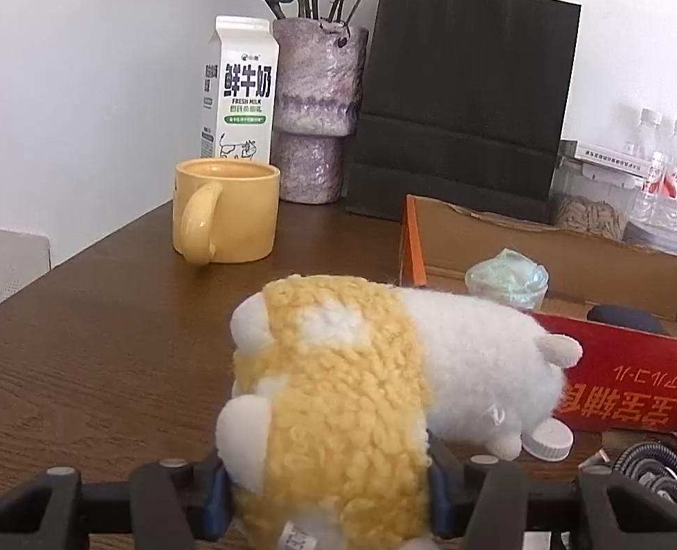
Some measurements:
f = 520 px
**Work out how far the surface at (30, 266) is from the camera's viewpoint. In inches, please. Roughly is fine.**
35

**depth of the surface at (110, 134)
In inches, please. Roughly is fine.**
31

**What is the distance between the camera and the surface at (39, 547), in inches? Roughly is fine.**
2

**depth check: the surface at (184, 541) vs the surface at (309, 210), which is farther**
surface at (309, 210)

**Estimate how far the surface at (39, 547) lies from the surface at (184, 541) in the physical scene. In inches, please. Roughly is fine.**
1

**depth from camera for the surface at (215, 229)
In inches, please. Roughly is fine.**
17

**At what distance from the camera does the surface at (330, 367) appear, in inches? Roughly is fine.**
5

